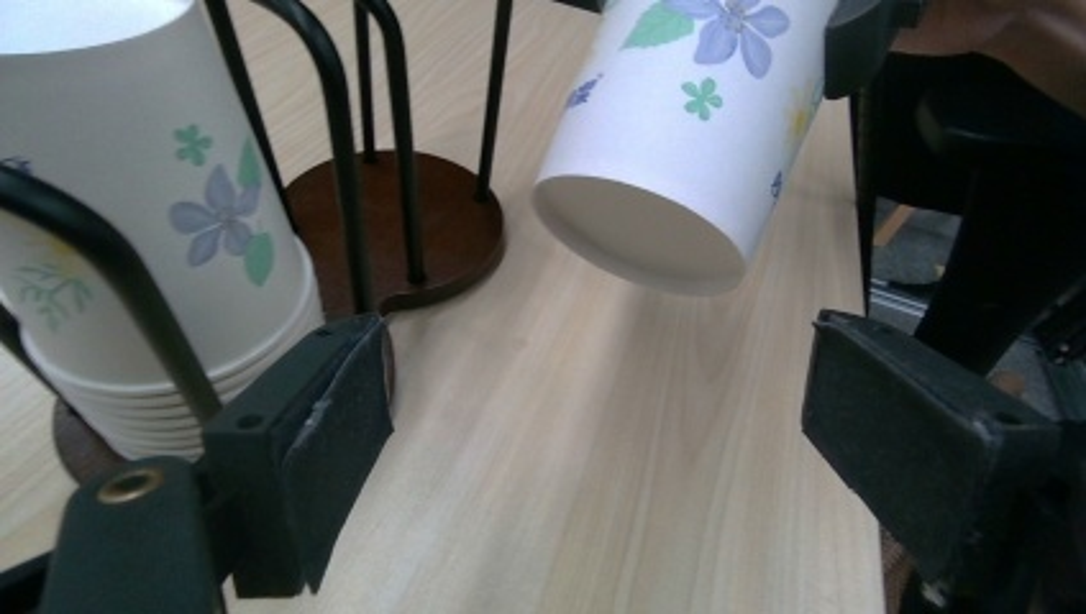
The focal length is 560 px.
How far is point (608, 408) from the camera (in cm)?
22.0
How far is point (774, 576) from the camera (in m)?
0.184
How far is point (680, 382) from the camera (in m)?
0.233
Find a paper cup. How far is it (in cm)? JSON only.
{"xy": [695, 95], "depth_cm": 10.8}
